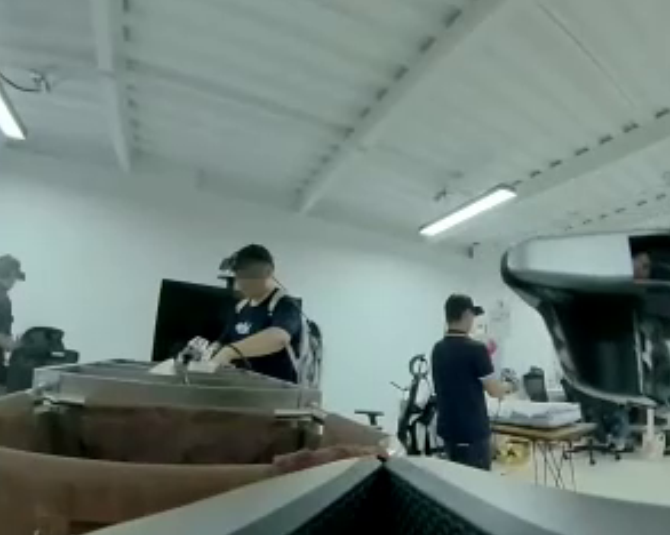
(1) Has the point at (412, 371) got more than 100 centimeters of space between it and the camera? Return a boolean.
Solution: True
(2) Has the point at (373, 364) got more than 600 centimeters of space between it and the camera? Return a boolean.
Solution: False
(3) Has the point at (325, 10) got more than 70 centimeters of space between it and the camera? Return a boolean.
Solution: True
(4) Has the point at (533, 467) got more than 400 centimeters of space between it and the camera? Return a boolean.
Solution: False
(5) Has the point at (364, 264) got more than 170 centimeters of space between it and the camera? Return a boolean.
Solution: True
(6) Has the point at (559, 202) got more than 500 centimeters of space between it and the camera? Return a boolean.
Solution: False
